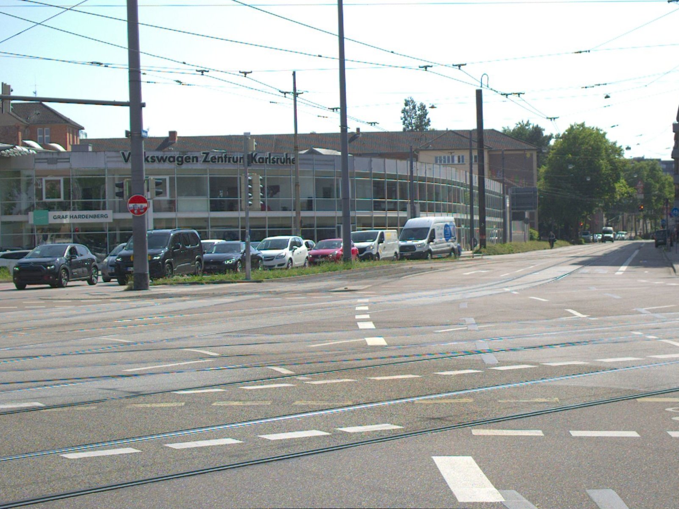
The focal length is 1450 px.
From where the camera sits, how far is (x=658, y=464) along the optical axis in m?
9.18

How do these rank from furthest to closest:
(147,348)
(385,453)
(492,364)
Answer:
(147,348) > (492,364) > (385,453)

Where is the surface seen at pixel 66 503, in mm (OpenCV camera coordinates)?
(-1478, 1342, 7885)

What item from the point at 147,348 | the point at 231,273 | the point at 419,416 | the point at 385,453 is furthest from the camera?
the point at 231,273

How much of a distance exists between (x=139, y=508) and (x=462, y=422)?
3739mm

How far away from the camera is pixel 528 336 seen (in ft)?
65.6

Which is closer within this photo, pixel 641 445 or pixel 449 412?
pixel 641 445

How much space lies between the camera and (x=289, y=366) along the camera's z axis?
16.3m

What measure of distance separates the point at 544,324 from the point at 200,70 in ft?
55.3

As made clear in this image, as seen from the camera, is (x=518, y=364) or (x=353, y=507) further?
(x=518, y=364)

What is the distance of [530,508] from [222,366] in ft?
29.3

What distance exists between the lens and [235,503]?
7.92 metres

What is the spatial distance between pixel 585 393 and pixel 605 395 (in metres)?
0.22

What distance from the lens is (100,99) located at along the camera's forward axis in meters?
42.1

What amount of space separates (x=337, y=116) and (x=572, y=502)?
4615 cm

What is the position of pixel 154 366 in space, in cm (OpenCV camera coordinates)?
(-209, 126, 1646)

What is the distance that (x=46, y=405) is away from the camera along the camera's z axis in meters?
12.8

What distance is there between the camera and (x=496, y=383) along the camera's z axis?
1382 centimetres

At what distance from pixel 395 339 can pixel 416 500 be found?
38.6ft

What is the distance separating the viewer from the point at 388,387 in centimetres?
1372

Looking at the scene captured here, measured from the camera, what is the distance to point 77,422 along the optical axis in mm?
11455

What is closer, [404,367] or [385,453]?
[385,453]

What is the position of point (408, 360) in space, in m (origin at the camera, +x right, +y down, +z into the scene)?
(0.79, 1.20, 16.60)
